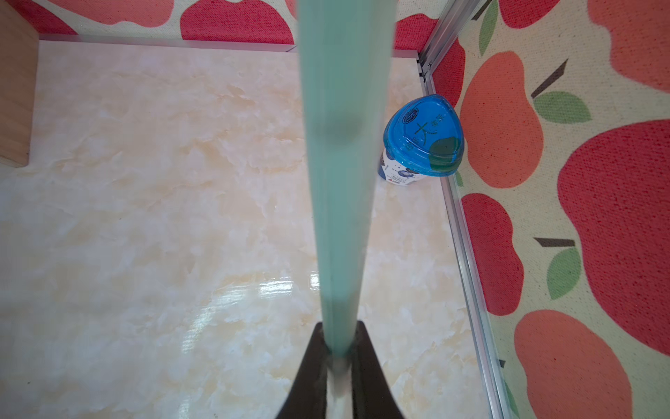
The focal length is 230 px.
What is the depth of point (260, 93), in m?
0.375
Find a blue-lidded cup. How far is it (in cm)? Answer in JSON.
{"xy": [424, 141], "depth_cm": 28.4}
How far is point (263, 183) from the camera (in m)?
0.339
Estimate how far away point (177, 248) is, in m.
0.300
